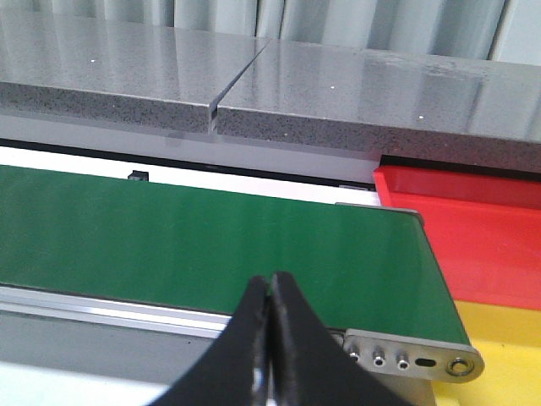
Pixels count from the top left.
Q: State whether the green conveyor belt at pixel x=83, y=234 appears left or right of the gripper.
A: left
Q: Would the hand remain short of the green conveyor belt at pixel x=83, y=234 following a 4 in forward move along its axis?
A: yes
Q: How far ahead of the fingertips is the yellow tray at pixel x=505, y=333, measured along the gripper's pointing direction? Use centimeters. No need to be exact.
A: 17 cm
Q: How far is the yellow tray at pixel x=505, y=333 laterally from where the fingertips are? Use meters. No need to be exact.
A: right 0.19 m
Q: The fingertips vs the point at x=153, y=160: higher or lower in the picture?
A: lower
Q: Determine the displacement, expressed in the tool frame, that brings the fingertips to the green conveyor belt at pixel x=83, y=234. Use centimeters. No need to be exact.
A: left 14 cm, down 7 cm, forward 18 cm
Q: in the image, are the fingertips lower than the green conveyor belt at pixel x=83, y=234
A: yes
